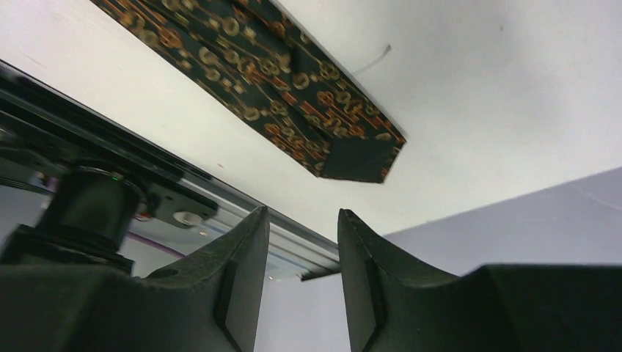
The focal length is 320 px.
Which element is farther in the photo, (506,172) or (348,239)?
(506,172)

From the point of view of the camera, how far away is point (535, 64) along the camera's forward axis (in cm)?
17.3

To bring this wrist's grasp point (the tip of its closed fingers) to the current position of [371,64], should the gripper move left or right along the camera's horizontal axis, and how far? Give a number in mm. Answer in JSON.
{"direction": "right", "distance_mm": 38}

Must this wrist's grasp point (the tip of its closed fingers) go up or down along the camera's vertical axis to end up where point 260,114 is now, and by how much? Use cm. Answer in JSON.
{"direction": "up", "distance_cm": 5.8}

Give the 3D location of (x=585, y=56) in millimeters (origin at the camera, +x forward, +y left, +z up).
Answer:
(167, -148, 63)

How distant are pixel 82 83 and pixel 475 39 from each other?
0.236 meters

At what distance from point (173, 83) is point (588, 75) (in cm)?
24.3

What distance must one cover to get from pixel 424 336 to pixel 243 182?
9.79 inches

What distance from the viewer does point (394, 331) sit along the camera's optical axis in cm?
5.8

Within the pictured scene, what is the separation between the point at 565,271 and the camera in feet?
0.111

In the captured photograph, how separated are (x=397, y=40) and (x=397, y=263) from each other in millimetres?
129

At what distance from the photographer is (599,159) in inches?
9.17

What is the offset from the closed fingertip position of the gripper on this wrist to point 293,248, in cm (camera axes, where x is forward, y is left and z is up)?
(25.5, 1.7, -7.5)

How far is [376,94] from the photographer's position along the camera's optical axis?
19.6 cm

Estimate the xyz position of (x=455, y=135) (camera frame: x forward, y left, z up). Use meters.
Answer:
(0.221, -0.103, 0.028)

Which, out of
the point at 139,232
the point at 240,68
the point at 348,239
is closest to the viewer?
the point at 348,239

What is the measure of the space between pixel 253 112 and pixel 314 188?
0.106 meters

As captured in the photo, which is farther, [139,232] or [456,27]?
[139,232]

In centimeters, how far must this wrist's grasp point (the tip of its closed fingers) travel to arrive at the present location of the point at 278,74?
8.2

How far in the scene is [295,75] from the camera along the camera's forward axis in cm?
18.2

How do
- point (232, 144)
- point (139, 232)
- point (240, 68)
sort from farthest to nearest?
1. point (139, 232)
2. point (232, 144)
3. point (240, 68)

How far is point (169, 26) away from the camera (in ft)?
0.519

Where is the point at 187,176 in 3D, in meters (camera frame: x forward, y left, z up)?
(0.283, 0.108, -0.001)

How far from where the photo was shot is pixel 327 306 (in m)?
0.442

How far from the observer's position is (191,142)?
245 mm

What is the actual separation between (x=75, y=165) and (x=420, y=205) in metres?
0.309

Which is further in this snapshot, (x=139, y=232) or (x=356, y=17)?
(x=139, y=232)
